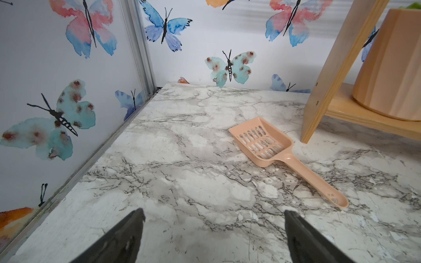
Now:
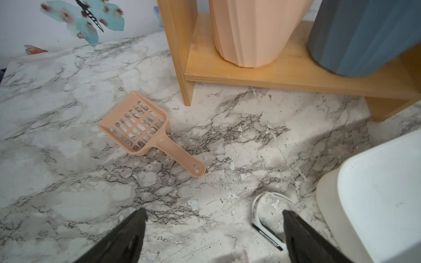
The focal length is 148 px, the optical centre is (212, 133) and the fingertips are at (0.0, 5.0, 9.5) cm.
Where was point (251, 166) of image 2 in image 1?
[403, 227]
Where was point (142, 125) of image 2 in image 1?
[259, 144]
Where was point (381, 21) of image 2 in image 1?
out of view
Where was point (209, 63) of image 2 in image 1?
[349, 107]
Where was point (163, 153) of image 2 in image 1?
[283, 172]
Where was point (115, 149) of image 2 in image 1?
[234, 154]
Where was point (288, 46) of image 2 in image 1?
out of view
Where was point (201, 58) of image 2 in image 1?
[339, 103]
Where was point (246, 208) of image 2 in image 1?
out of view
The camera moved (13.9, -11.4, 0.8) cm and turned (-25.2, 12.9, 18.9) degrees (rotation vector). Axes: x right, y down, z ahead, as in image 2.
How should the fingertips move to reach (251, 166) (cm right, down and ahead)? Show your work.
In image 1: (403, 227)
Lens distortion: small
With the camera's turn undone = (403, 227) rotated by (25.2, -12.9, -18.9) degrees = (330, 100)
Disparity in x = 330 - 251 = 79 px
Pixels from centre = 330 - 212 = 118 px
Depth = (focal length * move right - pixels from centre * move ahead) / disparity = (148 * 13.9 - 118 * 0.8) / 79 = (2057.2 - 94.4) / 79 = 1962.8 / 79 = 24.8 cm
Right of the camera: about 6.6 cm
Down from the camera: about 5.0 cm
From the fingertips = (right, down, depth) - fingertips = (6.6, 5.0, 24.8) - (0.0, 5.0, 9.5) = (6.6, 0.0, 15.3) cm
Between the fingers? no
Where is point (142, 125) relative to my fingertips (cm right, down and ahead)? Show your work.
In image 1: (259, 144)
Lens distortion: small
With the camera's turn undone = (259, 144) rotated by (25.2, -12.9, -18.9) degrees = (217, 67)
Disparity in x = 217 - 142 = 75 px
Pixels from centre = 217 - 212 = 5 px
Depth = (focal length * move right - pixels from centre * move ahead) / disparity = (148 * 13.9 - 5 * 0.8) / 75 = (2057.2 - 4) / 75 = 2053.2 / 75 = 27.4 cm
Right of the camera = (x - centre x) * depth / focal length = (142 - 212) * 27.4 / 148 = -13.0 cm
Down from the camera = (y - centre y) * depth / focal length = (125 - 133) * 27.4 / 148 = -1.5 cm
From the fingertips = (right, down, depth) - fingertips = (-13.0, -1.5, 27.4) - (0.0, 5.0, 9.5) = (-13.0, -6.5, 17.9) cm
Between the fingers? no
